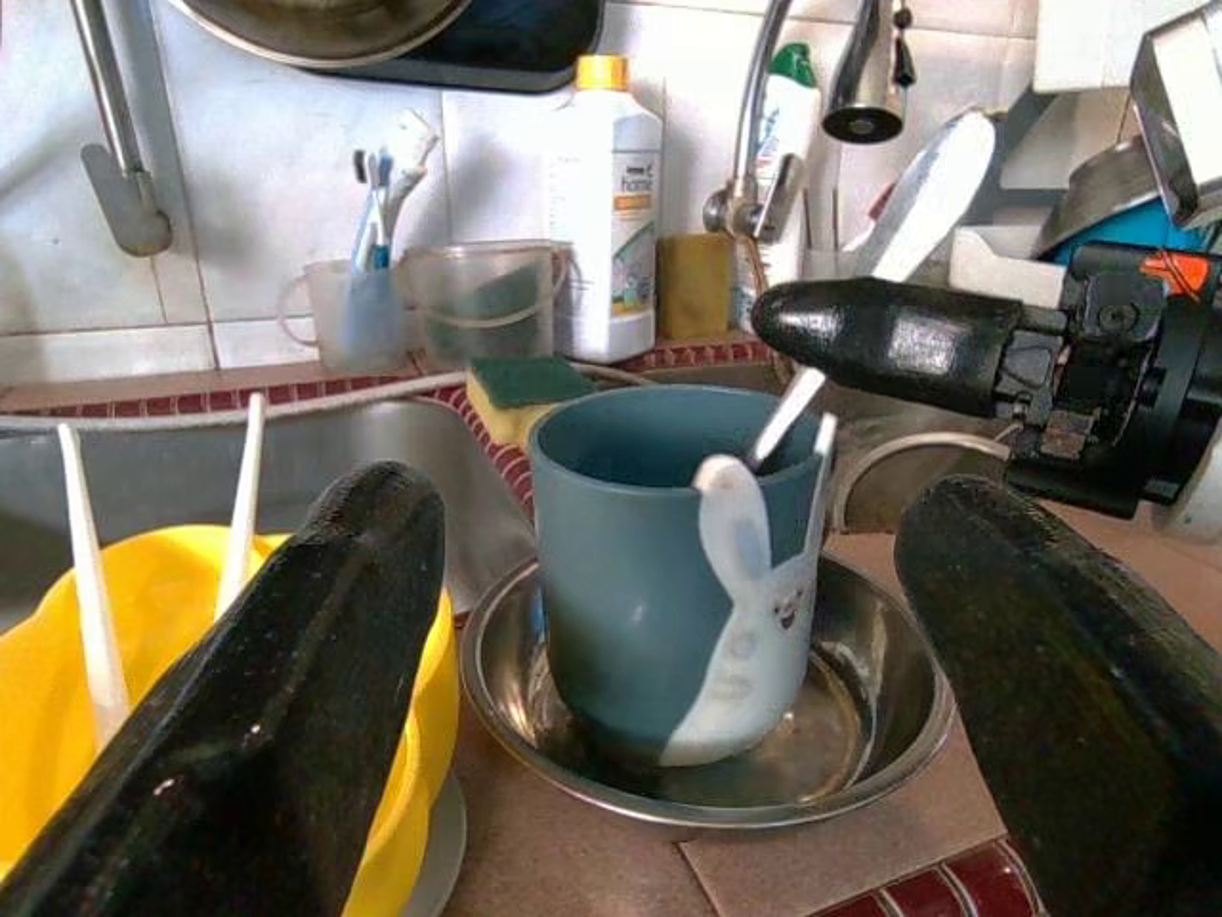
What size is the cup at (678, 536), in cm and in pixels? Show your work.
True span: about 12.0 cm
Edge pixels: (678, 386), (678, 765)
Span in pixels = 765 - 386 = 379 px
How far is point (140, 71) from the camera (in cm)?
51.8
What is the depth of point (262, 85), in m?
0.55
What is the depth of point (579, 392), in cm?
47.5
